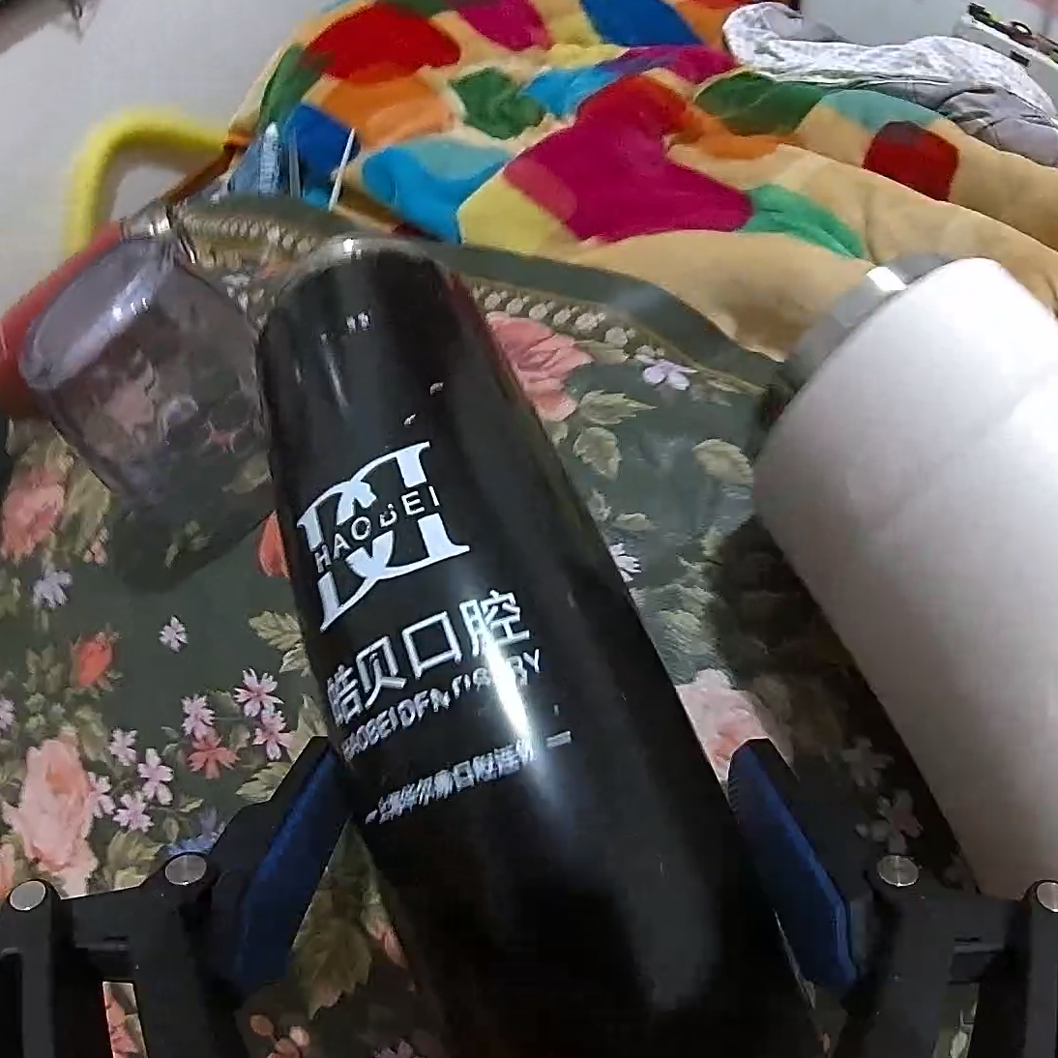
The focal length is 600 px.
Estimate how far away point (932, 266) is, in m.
0.08
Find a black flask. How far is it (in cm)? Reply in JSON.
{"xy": [543, 819], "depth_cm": 7.6}
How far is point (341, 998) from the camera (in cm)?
12.1
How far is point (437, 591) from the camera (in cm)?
8.8
